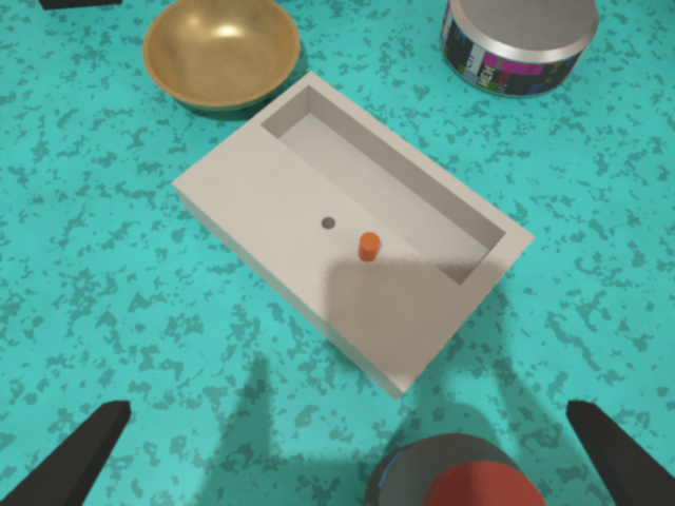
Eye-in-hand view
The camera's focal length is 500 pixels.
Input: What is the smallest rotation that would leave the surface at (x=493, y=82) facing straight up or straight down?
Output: 90 degrees
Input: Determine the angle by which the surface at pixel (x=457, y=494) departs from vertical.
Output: 90 degrees
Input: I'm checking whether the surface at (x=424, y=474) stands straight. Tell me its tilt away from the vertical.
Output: 29 degrees
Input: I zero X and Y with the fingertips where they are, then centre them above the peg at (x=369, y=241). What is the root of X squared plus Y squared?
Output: 3 inches
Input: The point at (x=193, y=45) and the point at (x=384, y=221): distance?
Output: 6 inches
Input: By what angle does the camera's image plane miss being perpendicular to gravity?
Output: 24 degrees
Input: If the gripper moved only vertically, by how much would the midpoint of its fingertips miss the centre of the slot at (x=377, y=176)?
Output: 5 inches
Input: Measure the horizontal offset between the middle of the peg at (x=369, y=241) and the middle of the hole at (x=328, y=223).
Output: 1 inch
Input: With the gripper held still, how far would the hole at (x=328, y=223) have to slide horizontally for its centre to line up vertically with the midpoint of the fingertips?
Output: 4 inches
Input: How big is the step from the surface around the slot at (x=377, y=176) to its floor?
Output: 1 inch
